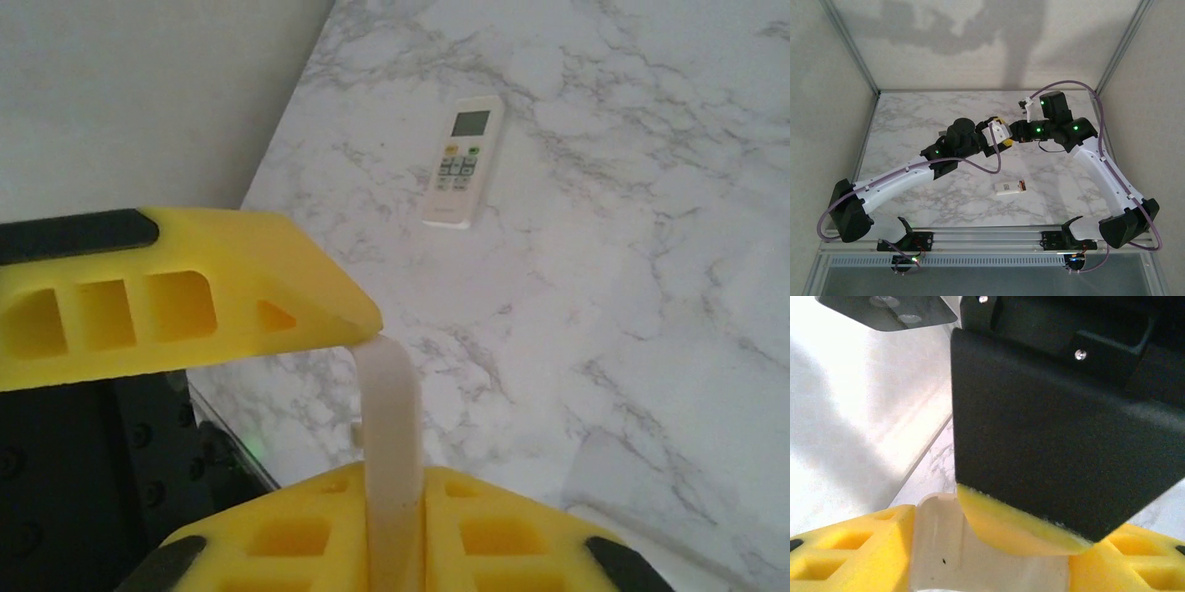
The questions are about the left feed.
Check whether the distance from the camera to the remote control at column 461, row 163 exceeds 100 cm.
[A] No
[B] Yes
A
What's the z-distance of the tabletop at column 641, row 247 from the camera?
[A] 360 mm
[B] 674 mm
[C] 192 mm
A
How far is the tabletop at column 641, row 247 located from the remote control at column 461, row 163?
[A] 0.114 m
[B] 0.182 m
B
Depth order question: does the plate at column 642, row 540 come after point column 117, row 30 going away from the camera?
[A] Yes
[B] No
B
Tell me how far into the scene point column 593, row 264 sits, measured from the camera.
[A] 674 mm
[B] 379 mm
B
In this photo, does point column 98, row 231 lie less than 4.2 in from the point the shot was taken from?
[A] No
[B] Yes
B
